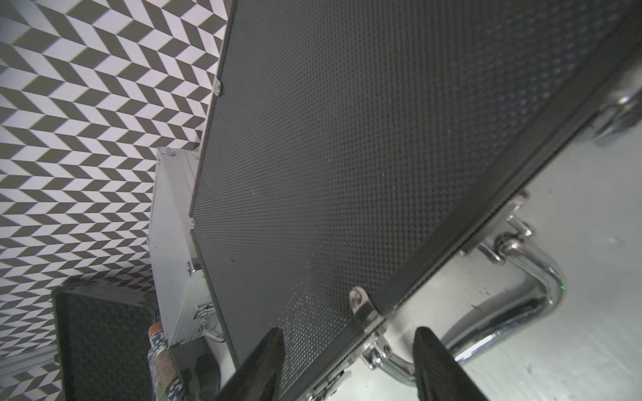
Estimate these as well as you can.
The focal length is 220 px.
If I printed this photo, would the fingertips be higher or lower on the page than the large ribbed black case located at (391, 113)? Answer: Lower.
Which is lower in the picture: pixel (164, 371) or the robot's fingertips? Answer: Pixel (164, 371).
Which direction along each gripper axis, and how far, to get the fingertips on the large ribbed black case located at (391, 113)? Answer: Right: 2.5 cm, up: 7.8 cm, forward: 3.1 cm.
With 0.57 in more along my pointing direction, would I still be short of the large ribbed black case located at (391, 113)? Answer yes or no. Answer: Yes.
